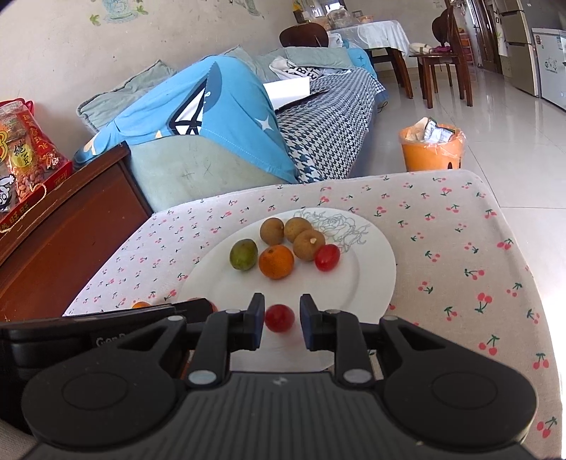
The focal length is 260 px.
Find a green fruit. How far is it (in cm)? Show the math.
Position in the image: (244, 251)
Endpoints: (243, 239), (243, 270)
Span in pixels = 270 - 239 = 31 px
Real span ≈ 3.1 cm
Distance from the camera = focal length * real span / span in pixels = 260 * 3.1 / 31 = 26.0 cm
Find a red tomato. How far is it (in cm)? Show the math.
Position in the image: (327, 257)
Endpoints: (317, 267), (337, 247)
Span in pixels = sqrt((337 - 317)^2 + (267 - 247)^2) = 28 px
Real span ≈ 2.5 cm
Distance from the camera = focal length * real span / span in pixels = 260 * 2.5 / 28 = 23.2 cm
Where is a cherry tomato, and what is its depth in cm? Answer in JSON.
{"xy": [274, 321], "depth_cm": 17.8}
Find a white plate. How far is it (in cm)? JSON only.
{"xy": [360, 285], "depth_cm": 19.4}
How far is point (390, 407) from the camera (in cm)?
4.4
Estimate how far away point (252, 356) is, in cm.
17.5
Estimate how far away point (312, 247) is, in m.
0.229
